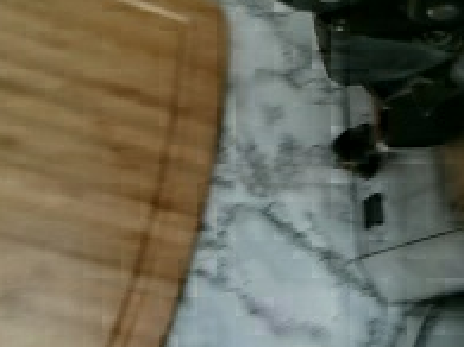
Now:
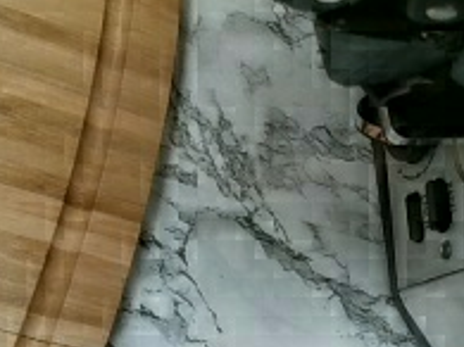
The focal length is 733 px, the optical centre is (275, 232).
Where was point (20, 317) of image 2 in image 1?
[128, 277]
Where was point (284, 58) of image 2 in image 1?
[293, 98]
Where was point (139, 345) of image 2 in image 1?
[197, 293]
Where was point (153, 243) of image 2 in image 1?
[206, 228]
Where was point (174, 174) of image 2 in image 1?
[219, 182]
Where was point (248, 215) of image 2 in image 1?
[267, 207]
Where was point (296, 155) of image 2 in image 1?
[299, 166]
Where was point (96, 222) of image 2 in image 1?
[171, 218]
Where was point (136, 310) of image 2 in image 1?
[195, 271]
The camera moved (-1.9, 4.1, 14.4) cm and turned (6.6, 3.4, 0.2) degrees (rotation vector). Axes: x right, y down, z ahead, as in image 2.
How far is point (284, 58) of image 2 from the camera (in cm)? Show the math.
In image 1: (293, 98)
Lens distortion: small
Corrected for the turn = (293, 98) rotated by (-6.6, -3.4, -0.2) degrees = (249, 184)
Parallax in y = 184 - 58 = 126 px
Pixels from centre = 184 - 232 = -48 px
Depth = (focal length * move down - pixels from centre * move ahead) / parallax = (733 * 4.1 - (-48) * 14.4) / 126 = (3005.3 - (-691.2)) / 126 = 3696.5 / 126 = 29.3 cm
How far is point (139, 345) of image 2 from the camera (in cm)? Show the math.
In image 1: (197, 293)
Lens distortion: small
Corrected for the turn = (197, 293) rotated by (-6.6, -3.4, -0.2) degrees = (151, 380)
Parallax in y = 380 - 345 = 35 px
Pixels from centre = 380 - 232 = 148 px
Depth = (focal length * move down - pixels from centre * move ahead) / parallax = (733 * 4.1 - 148 * 14.4) / 35 = (3005.3 - 2131.2) / 35 = 874.1 / 35 = 25.0 cm
